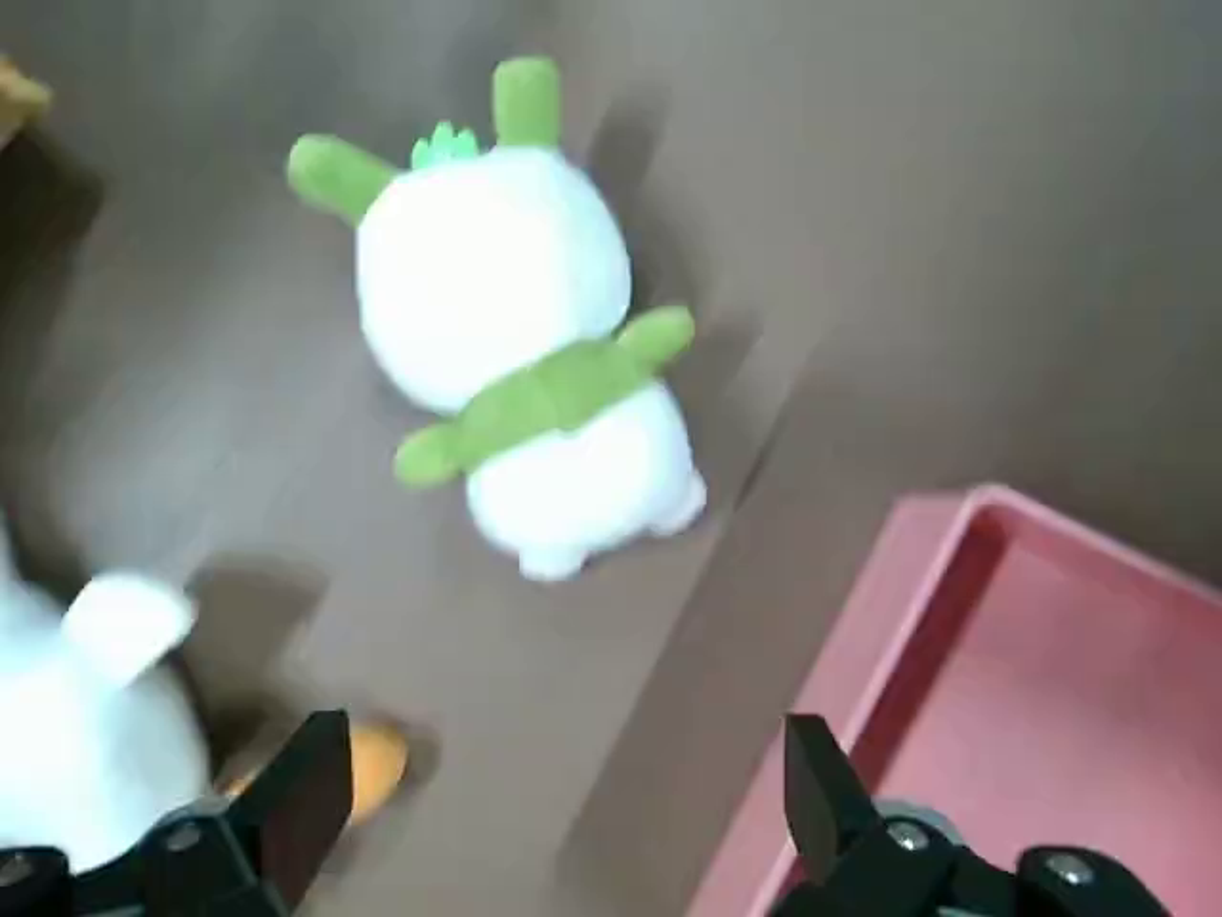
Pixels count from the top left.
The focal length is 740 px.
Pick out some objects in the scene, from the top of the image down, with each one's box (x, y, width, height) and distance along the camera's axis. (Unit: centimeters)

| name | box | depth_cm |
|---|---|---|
| white green plush toy | [288, 57, 418, 524] | 31.3 |
| pink plastic bin | [687, 485, 535, 432] | 40.1 |
| white plush toy | [0, 533, 208, 338] | 35.2 |

